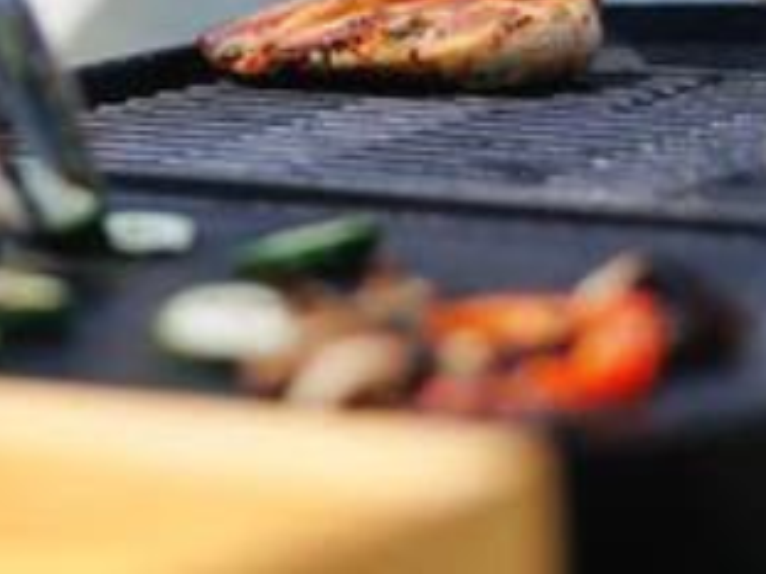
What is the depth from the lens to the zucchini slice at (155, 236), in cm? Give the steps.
Opposite edges: (102, 233), (197, 233)
Actual span across the line of sight ≈ 2.8 cm
Apparent span = 197 - 102 = 95 px
Focal length ≈ 7640 px
Distance = focal length * actual span / apparent span = 7640 * 2.8 / 95 = 225.2 cm
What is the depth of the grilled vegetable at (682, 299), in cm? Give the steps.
Opposite edges: (607, 259), (732, 356)
Actual span across the line of sight ≈ 4.3 cm
Apparent span = sqrt((732 - 607)^2 + (356 - 259)^2) = 158 px
Distance = focal length * actual span / apparent span = 7640 * 4.3 / 158 = 207.9 cm
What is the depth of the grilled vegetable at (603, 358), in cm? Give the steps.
Opposite edges: (659, 300), (549, 409)
Actual span across the line of sight ≈ 4.2 cm
Apparent span = sqrt((659 - 549)^2 + (409 - 300)^2) = 155 px
Distance = focal length * actual span / apparent span = 7640 * 4.2 / 155 = 207.0 cm
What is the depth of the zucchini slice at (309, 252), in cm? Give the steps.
Opposite edges: (238, 272), (381, 237)
Actual span across the line of sight ≈ 4.3 cm
Apparent span = sqrt((381 - 238)^2 + (272 - 237)^2) = 147 px
Distance = focal length * actual span / apparent span = 7640 * 4.3 / 147 = 223.5 cm
